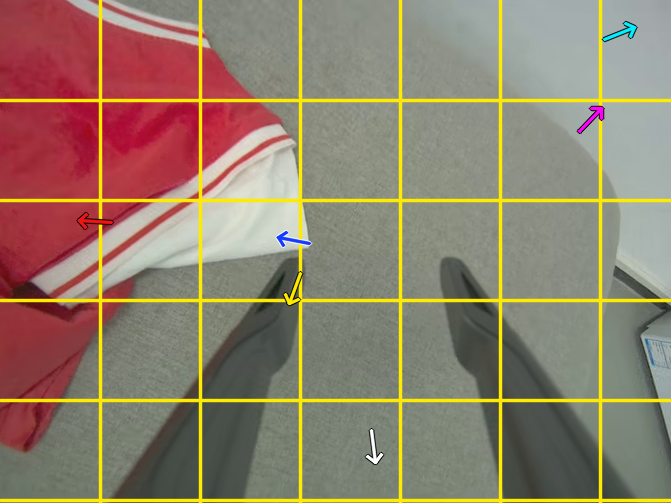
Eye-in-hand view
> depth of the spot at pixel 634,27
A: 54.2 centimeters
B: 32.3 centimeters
B: 32.3 centimeters
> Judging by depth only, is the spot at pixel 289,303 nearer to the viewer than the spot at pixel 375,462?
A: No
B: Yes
B: Yes
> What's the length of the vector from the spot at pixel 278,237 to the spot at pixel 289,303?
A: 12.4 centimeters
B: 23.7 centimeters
A: 12.4 centimeters
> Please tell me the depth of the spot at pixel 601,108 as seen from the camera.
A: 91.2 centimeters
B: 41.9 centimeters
B: 41.9 centimeters
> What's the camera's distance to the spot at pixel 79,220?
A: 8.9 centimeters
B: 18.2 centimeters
B: 18.2 centimeters
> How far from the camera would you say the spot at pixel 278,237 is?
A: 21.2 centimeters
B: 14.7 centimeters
A: 21.2 centimeters
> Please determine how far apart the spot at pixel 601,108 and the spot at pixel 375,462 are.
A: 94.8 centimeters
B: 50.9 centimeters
B: 50.9 centimeters
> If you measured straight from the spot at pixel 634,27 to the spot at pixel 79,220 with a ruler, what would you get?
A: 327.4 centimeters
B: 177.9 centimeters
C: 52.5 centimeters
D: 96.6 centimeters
C: 52.5 centimeters
